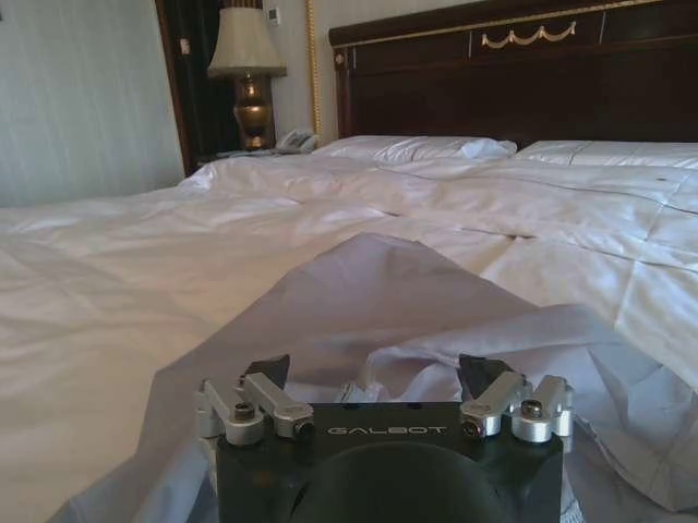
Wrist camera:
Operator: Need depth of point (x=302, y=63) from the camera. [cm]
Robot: 241.6 centimetres
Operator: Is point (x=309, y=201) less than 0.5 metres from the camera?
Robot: No
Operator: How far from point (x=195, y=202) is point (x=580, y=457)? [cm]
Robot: 116.8 centimetres
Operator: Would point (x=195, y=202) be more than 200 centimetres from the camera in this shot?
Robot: No
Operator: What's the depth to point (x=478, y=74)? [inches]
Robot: 69.9 inches
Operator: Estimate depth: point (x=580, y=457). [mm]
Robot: 262 millimetres
